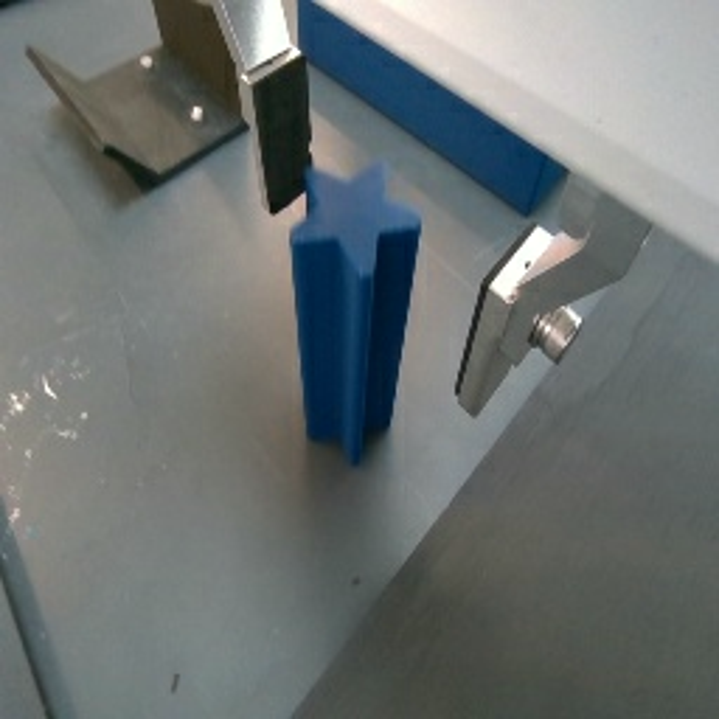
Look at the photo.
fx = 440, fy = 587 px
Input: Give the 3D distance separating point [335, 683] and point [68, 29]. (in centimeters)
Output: Approx. 46.8 centimeters
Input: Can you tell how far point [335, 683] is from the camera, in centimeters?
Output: Approx. 15.7 centimeters
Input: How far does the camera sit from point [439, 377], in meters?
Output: Approx. 0.237 meters
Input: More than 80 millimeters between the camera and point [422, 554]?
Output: Yes
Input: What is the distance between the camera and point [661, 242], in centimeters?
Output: Approx. 26.0 centimeters
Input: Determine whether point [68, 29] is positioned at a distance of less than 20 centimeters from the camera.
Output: No
